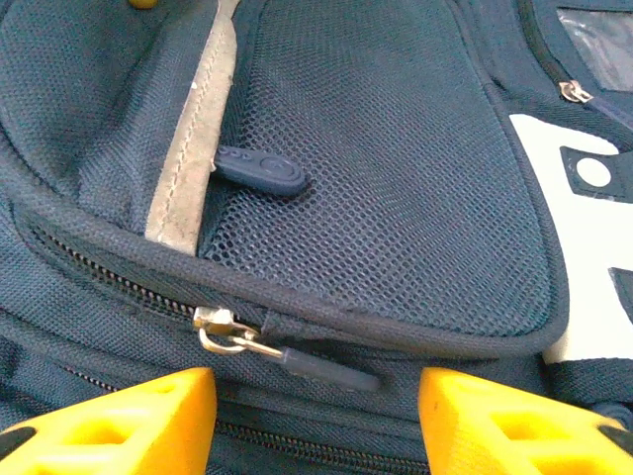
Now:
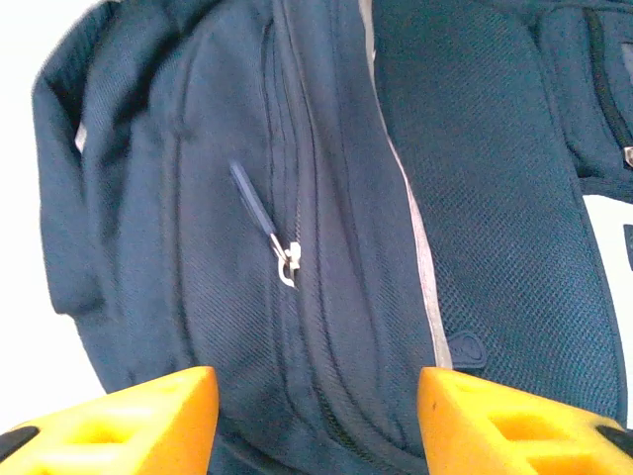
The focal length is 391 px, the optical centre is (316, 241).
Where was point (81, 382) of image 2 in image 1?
out of view
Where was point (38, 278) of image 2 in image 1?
out of view
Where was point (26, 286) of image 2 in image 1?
out of view
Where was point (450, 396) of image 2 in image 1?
on the gripper
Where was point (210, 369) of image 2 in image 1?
on the gripper
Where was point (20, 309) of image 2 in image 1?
out of view
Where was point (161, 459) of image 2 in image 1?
on the gripper
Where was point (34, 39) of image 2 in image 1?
out of view
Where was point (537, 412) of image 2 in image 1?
on the gripper
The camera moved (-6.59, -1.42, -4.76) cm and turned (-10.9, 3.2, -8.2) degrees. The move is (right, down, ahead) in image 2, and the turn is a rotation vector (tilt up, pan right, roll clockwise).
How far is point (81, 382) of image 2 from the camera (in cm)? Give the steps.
In image 1: out of view, so can't triangulate
Depth by eye: about 18.3 cm
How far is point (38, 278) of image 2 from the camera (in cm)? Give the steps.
In image 1: out of view, so can't triangulate
Depth by eye: about 19.2 cm
